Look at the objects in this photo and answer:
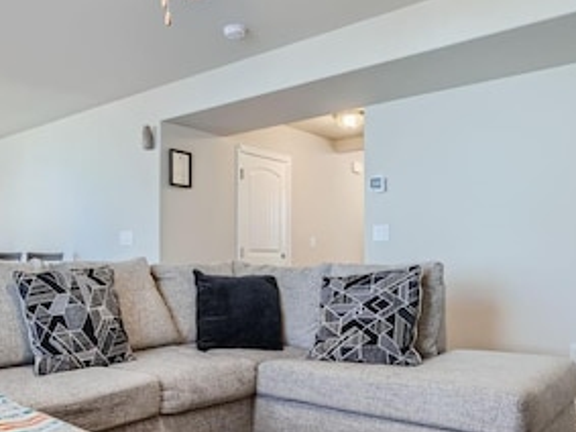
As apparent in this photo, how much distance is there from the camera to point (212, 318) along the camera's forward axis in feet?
9.54

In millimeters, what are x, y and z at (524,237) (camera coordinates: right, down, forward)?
(1451, 163, 3939)

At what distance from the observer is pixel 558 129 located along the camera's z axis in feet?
12.7

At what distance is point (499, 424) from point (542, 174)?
2.24 meters

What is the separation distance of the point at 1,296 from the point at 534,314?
3.24 m

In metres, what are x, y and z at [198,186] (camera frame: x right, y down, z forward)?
(-0.86, -0.26, 5.17)

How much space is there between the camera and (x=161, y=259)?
4686 mm

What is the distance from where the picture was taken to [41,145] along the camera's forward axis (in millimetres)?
5826

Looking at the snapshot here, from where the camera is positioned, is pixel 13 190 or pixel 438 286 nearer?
pixel 438 286

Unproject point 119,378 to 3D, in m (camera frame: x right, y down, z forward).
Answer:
(-0.68, 0.65, 2.09)

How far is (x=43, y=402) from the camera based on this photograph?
1.76 meters

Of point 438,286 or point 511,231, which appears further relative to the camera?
point 511,231

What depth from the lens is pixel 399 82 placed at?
405 cm

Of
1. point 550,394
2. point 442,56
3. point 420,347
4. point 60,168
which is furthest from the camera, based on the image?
point 60,168

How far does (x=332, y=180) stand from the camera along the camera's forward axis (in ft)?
23.3

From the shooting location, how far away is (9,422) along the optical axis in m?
1.33

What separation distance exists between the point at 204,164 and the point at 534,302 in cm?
290

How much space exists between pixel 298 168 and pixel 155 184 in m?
2.17

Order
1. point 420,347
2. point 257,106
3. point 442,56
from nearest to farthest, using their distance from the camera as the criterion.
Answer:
1. point 420,347
2. point 442,56
3. point 257,106

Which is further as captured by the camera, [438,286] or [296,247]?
[296,247]

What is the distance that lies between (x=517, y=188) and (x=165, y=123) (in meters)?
2.71

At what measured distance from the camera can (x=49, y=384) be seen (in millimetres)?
1936

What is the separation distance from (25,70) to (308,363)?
10.5ft
